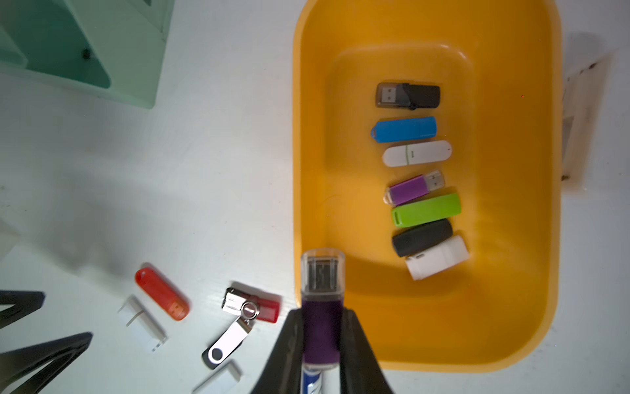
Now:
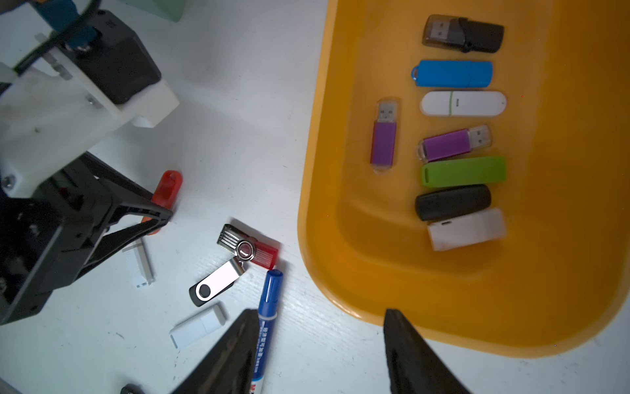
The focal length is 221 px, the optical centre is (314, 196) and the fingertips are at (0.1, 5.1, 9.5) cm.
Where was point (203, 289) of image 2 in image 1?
[215, 353]
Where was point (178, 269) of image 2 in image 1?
[187, 336]
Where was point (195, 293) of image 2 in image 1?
[207, 358]
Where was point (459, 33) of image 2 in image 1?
[405, 97]
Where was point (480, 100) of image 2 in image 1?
[431, 149]
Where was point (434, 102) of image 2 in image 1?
[394, 155]
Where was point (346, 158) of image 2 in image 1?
[327, 211]
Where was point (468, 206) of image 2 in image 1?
[435, 237]
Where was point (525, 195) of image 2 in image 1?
[478, 222]
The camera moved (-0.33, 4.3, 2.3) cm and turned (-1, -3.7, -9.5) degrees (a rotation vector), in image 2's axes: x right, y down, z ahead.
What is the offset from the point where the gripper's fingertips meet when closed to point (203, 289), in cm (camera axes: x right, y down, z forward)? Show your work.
In image 1: (215, 353)
Lens distortion: small, but non-square pixels can throw off triangulation
Depth ≈ 20.2 cm
Right of the camera ≈ -10.1 cm
Down from the camera ≈ 8.0 cm
Offset = (right, down, depth) − fingertips = (-10.1, 8.0, 20.2) − (0.1, 5.1, 9.5) = (-10.2, 2.9, 10.7) cm
If I closed now, would that point be between the fingertips? no
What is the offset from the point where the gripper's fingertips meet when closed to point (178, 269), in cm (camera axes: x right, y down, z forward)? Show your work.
In image 1: (187, 336)
Lens distortion: small, but non-square pixels can throw off triangulation
Depth ≈ 21.9 cm
Right of the camera ≈ -13.5 cm
Down from the camera ≈ 6.7 cm
Offset = (right, down, depth) − fingertips = (-13.5, 6.7, 21.9) − (0.1, 5.1, 9.5) = (-13.6, 1.6, 12.4) cm
If I closed now, would that point be between the fingertips? no
